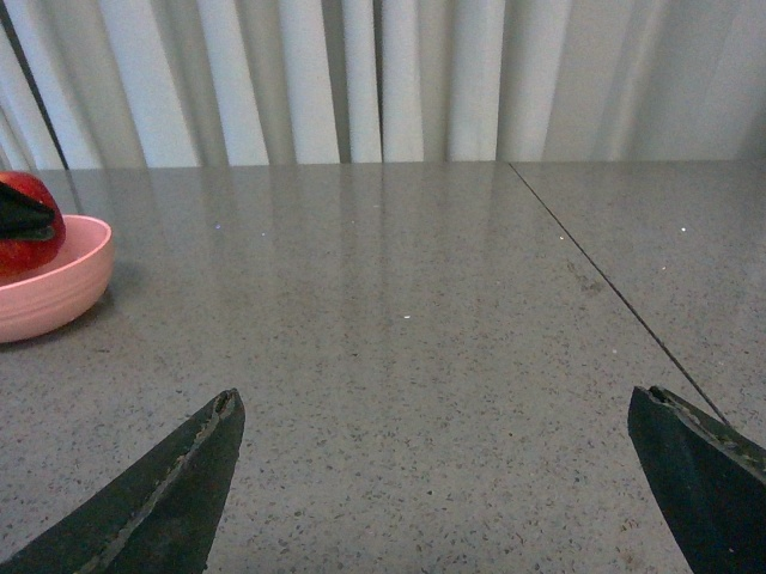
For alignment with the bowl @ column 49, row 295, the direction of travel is left.
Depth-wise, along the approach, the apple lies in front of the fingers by 20.8 cm.
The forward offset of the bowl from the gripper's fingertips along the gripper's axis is 18.9 cm.
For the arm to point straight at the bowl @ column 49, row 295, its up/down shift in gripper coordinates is 8.6 cm down.
